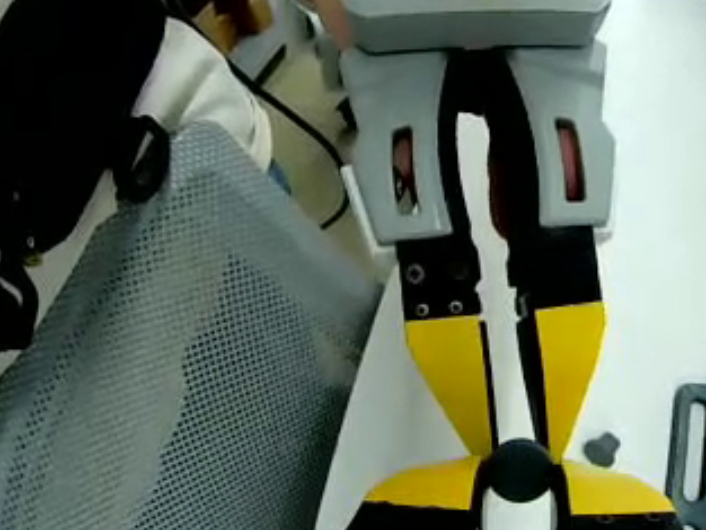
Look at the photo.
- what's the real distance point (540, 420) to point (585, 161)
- about 7.8 cm
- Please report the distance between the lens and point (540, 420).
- about 12.4 cm
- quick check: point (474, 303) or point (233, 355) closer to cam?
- point (474, 303)
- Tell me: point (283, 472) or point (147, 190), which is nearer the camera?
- point (147, 190)
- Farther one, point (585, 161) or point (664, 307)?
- point (664, 307)
